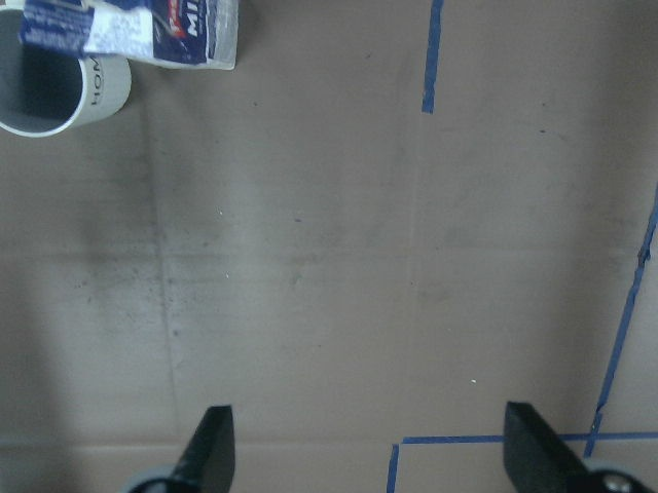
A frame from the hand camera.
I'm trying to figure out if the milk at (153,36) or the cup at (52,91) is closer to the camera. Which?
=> milk
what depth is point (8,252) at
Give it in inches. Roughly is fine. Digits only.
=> 18
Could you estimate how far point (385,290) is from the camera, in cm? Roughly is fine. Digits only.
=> 48
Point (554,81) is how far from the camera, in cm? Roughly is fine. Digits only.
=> 42
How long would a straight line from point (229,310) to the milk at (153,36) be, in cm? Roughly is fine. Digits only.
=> 30
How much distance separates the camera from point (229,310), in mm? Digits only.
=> 481
